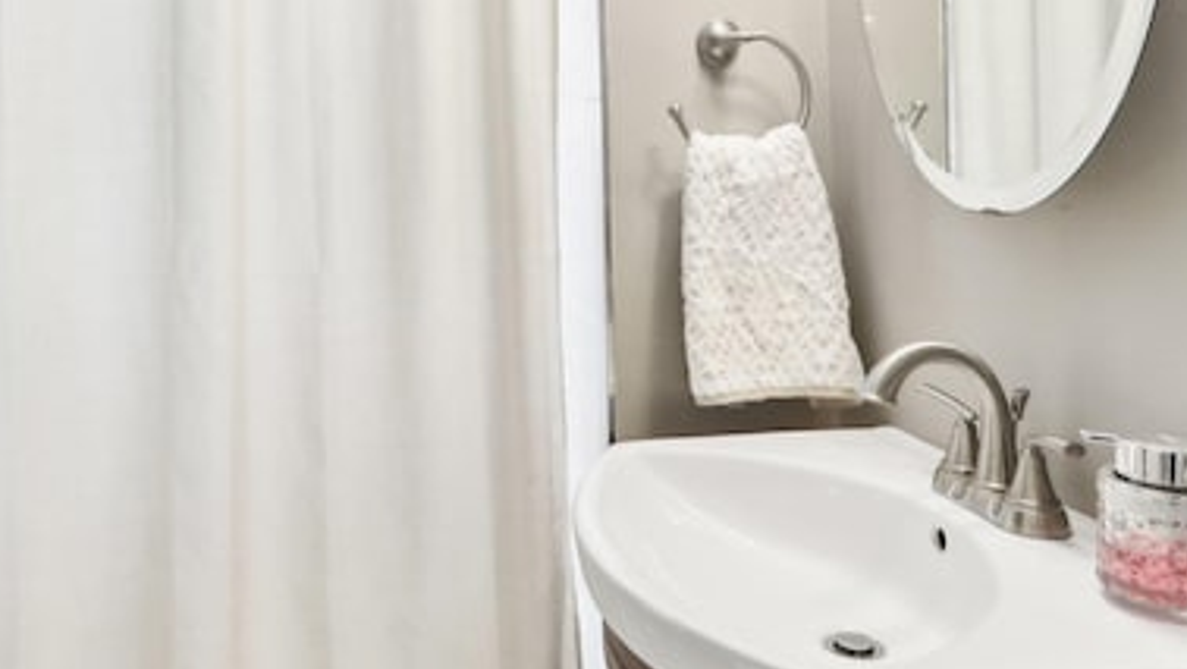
<question>How far from the surface at (240, 504) is the soap dispenser at (1160, 526)? Give it in m.</question>
<answer>about 0.92 m</answer>
<question>Which is closer to where the photo was taken from, the soap dispenser at (1160, 526) or the surface at (240, 504)?</question>
<answer>the soap dispenser at (1160, 526)</answer>
<question>What's the camera's distance to the surface at (918, 1)? Give it in m.</question>
<answer>about 1.21 m</answer>
<question>Can you tell if the textured towel at (761, 274) is more than 0.6 m away from the camera?</question>
<answer>yes</answer>
<question>Depth reading at the towel ring at (730, 51)? Give it in m.</question>
<answer>about 1.40 m</answer>
